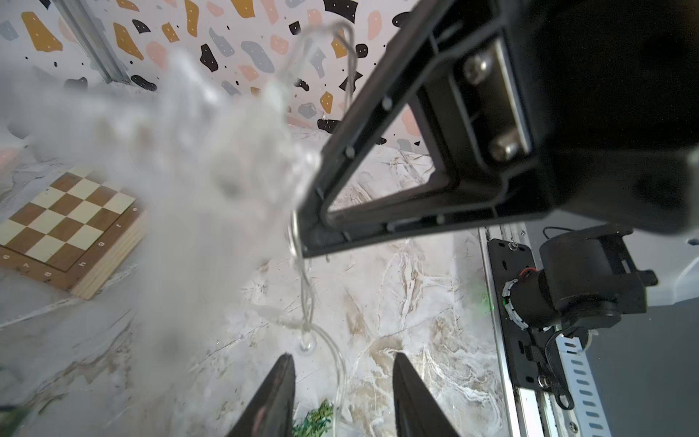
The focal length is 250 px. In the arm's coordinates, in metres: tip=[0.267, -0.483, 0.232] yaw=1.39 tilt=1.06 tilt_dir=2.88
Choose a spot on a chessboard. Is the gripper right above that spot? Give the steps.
Chessboard: at (69, 237)
Where the gripper would land: (319, 390)
Gap right in the image ≈ -0.300 m
Gap up in the image ≈ 0.140 m
Image right, in the arm's axes = (cos(yaw), sin(yaw)) = (cos(1.39), sin(1.39)) = (0.180, 0.984)
Image up, in the arm's axes = (-sin(yaw), cos(yaw)) = (-0.984, 0.180)
Move = gap right * image right + gap up * image up = -0.300 * (0.180, 0.984) + 0.140 * (-0.984, 0.180) = (-0.192, -0.270) m
Goal = tip + move = (0.267, -0.483) + (-0.192, -0.270) = (0.075, -0.753) m
Length of the move = sqrt((-0.192)^2 + (-0.270)^2) = 0.331 m
Lined up (within 0.02 m)? 0.331 >= 0.02, so no
